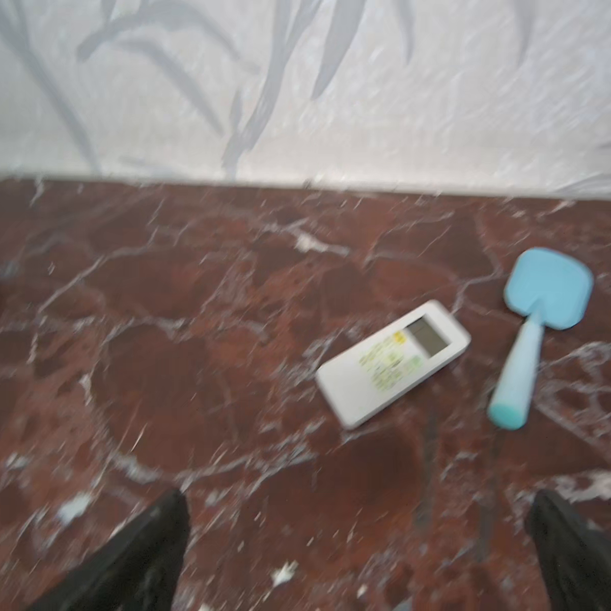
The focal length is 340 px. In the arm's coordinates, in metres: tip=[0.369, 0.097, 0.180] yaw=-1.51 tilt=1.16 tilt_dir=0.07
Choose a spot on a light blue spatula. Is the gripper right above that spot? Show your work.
Light blue spatula: at (544, 296)
Going straight down, the gripper lands at: (360, 569)
Offset right in the picture ≈ 0.185 m
Offset up in the picture ≈ 0.200 m
Picture right, in the arm's axes = (cos(yaw), sin(yaw)) = (cos(-1.51), sin(-1.51)) = (0.061, -0.998)
Picture up, in the arm's axes = (-sin(yaw), cos(yaw)) = (0.998, 0.061)
Move = offset right × picture right + offset up × picture up = 0.185 × (0.061, -0.998) + 0.200 × (0.998, 0.061) = (0.211, -0.172) m
New position = tip + move = (0.369, 0.097) + (0.211, -0.172) = (0.580, -0.075) m
Distance to move = √(0.211² + (-0.172)²) = 0.272 m
Lined up (within 0.02 m)? 0.272 ≥ 0.02, so no
